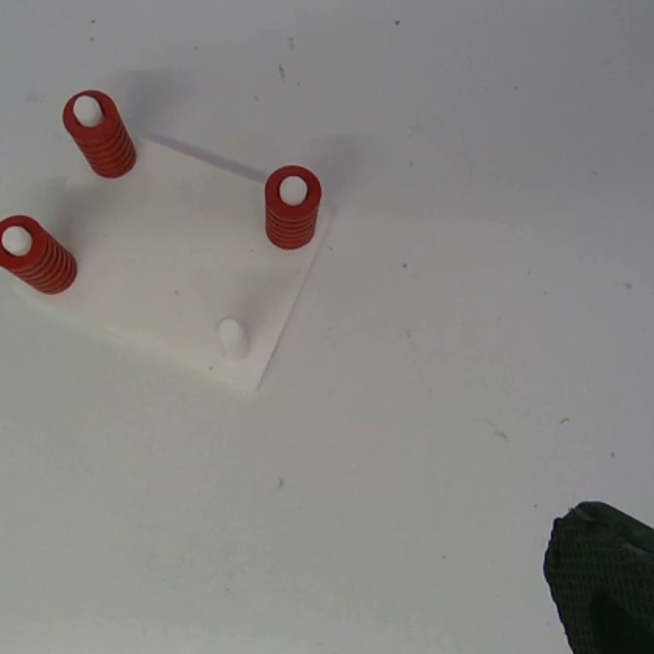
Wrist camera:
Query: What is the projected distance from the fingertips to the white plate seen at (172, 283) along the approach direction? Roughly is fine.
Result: 11in
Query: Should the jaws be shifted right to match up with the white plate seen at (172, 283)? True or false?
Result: false
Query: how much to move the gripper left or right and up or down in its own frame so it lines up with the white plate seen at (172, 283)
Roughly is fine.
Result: 2in to the left, 3in down
